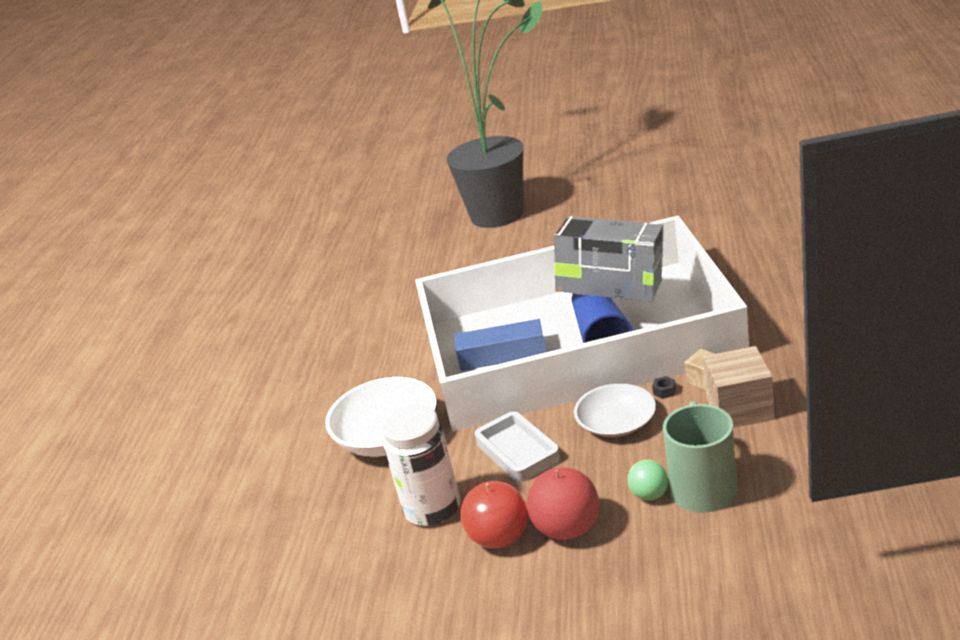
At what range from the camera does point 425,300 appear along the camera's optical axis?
4.809 ft

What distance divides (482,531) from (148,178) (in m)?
1.398

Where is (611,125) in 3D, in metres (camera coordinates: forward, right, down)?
(2.031, 0.245, -0.362)

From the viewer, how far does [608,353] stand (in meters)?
1.316

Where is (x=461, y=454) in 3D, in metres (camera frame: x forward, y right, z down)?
(1.297, -0.022, 0.160)

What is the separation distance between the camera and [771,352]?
1.354 metres

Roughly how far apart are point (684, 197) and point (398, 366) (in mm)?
570

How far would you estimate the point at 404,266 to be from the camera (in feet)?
5.628

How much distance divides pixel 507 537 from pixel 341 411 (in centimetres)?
33.3

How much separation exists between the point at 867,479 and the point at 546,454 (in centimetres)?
37.2

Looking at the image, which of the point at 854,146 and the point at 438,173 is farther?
the point at 438,173

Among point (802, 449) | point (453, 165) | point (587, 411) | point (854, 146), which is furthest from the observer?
point (453, 165)

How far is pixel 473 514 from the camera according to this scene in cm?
112.4

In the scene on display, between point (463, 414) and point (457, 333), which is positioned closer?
point (463, 414)

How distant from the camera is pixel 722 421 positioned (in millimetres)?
1143

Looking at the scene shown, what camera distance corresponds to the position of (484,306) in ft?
5.085

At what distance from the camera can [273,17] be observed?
10.181 ft
